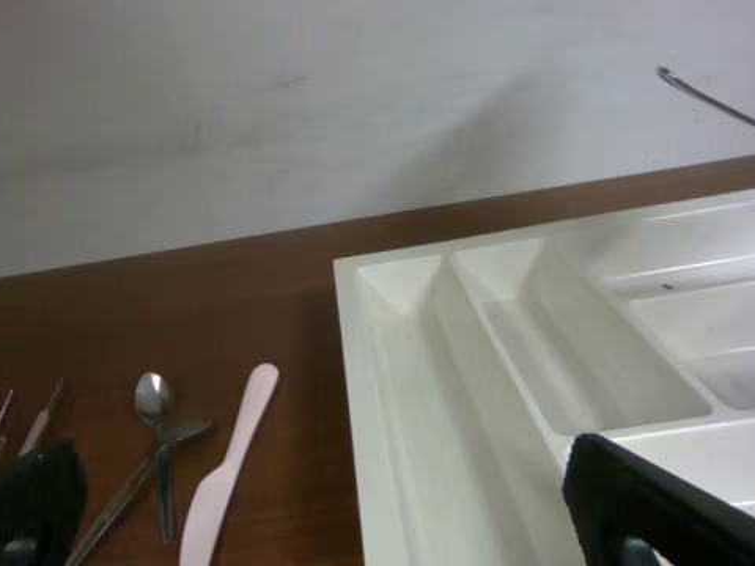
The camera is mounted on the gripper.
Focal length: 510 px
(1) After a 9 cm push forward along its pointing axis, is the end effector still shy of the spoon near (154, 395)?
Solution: Yes.
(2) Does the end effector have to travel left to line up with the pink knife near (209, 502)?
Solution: Yes.
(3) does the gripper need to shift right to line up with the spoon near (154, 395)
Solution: No.
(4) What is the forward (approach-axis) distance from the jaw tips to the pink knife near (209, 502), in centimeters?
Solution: 14.2
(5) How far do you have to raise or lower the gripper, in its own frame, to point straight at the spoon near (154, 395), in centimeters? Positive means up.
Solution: -16.2
